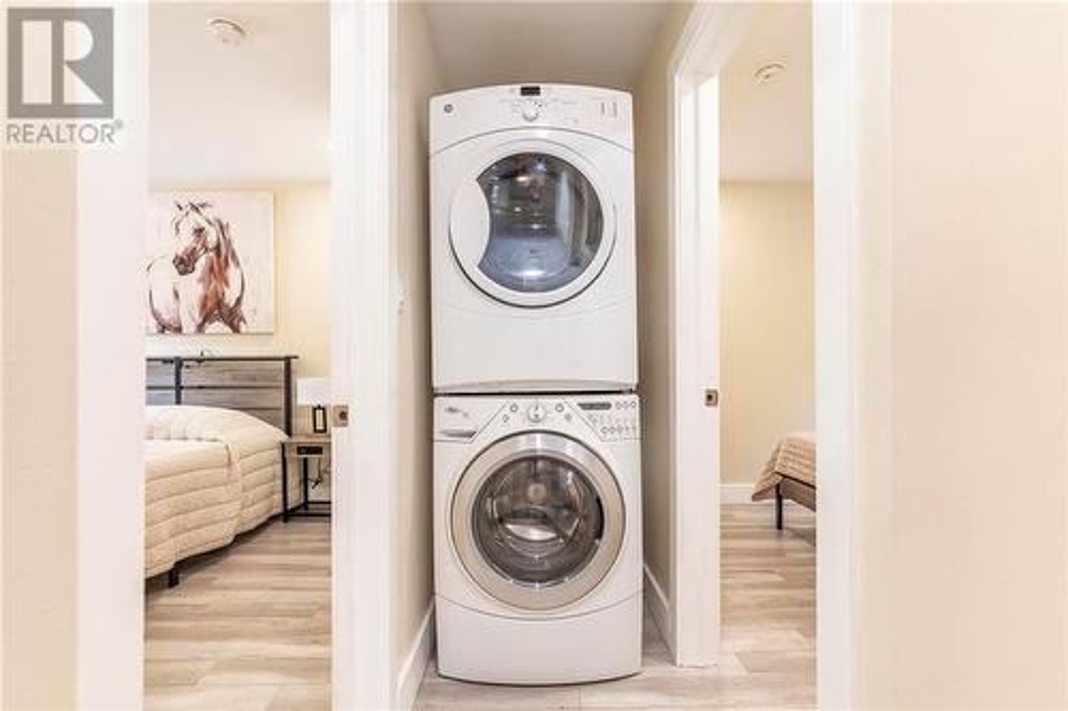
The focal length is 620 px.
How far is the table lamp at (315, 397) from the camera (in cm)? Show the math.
Endpoints: (311, 376), (311, 433)
Real size ≈ 37.4 cm
Size in the image = 433 - 376 = 57 px
Distance from the camera = focal length × real size / size in the image = 620 × 37.4 / 57 = 406.8 cm
